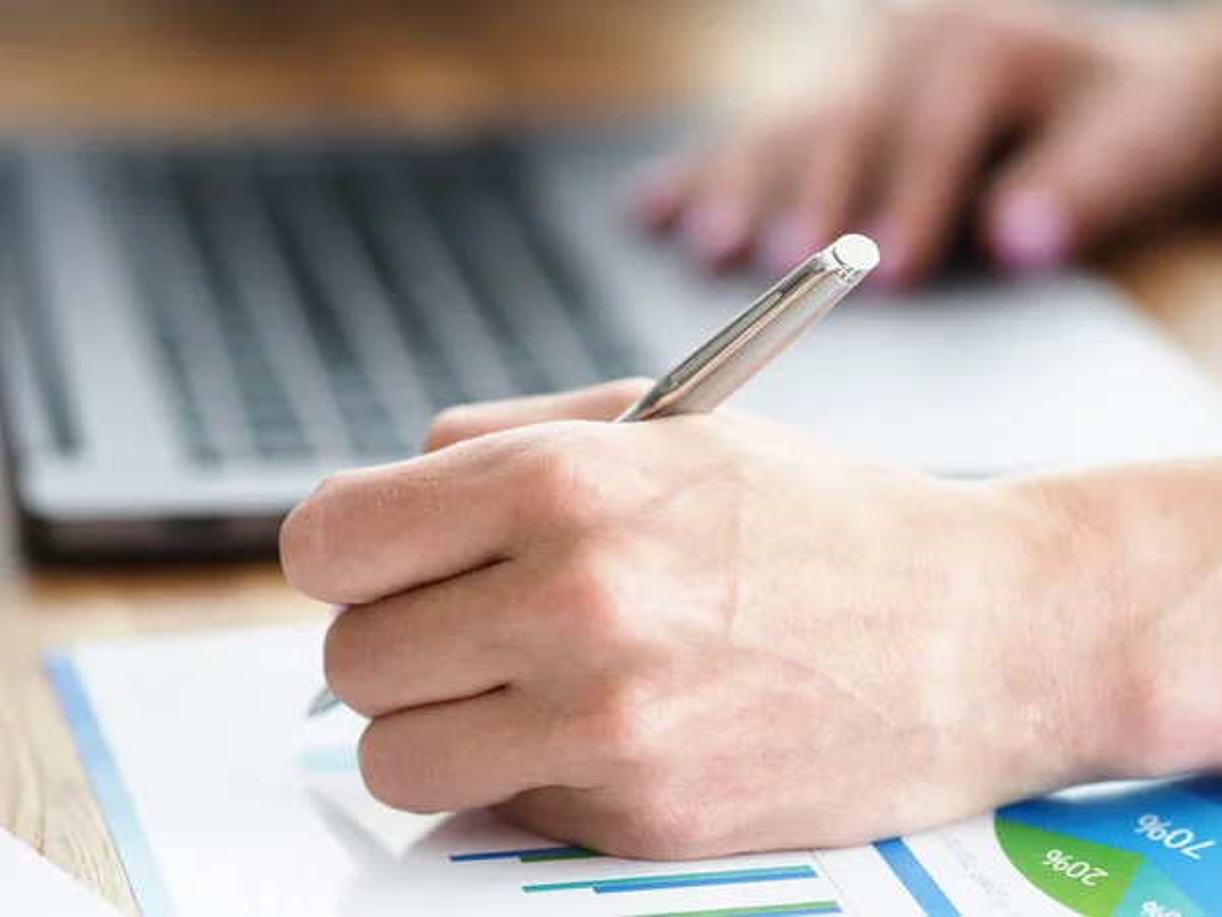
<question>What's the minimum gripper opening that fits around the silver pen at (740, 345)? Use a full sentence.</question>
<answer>To grasp the silver pen at (740, 345), the gripper must open about 0.8 cm.</answer>
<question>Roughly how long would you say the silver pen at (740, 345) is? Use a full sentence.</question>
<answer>From one end to the other, the silver pen at (740, 345) is roughly 11.5 cm.</answer>
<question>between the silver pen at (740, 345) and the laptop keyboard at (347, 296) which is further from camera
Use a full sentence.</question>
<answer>Of the silver pen at (740, 345) and the laptop keyboard at (347, 296), the more distant from the viewpoint is the laptop keyboard.</answer>
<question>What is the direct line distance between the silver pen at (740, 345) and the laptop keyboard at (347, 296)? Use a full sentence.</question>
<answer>The real-world distance between the silver pen at (740, 345) and the laptop keyboard at (347, 296) is approximately 24.8 cm.</answer>
